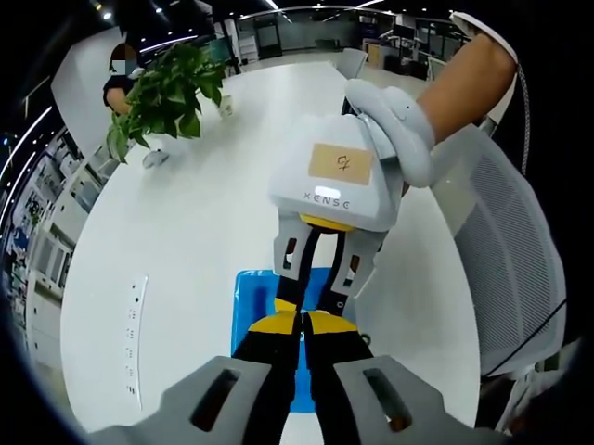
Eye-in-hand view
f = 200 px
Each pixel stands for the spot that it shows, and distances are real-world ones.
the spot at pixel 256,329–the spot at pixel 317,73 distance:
122.4 cm.
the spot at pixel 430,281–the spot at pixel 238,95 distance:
101.9 cm.
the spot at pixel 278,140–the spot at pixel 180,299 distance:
41.9 cm.
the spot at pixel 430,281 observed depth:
23.6 cm.
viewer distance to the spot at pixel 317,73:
88.6 cm.
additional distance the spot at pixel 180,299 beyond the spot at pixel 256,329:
17.8 cm.
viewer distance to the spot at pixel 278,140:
46.6 cm.
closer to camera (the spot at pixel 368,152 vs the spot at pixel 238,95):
The spot at pixel 368,152.
